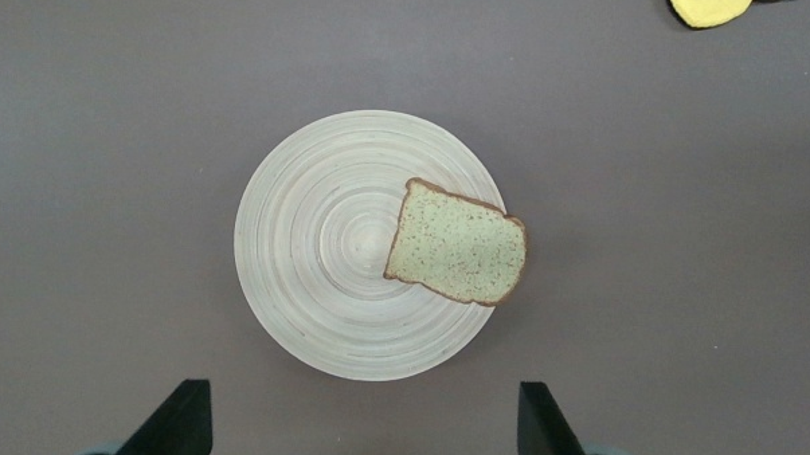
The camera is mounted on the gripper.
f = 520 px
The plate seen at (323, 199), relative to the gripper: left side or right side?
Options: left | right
left
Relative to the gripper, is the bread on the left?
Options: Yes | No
No
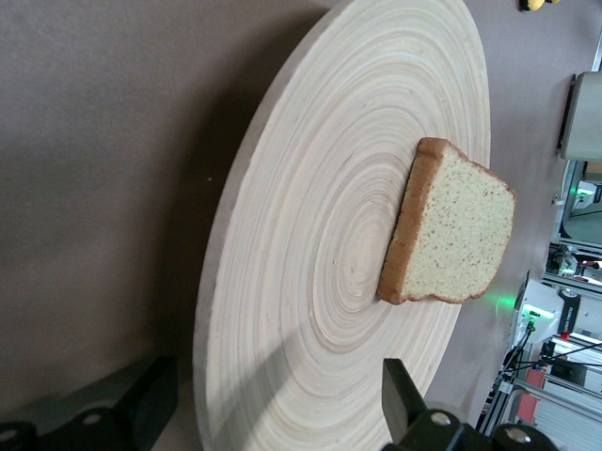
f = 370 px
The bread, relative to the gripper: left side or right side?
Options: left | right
right
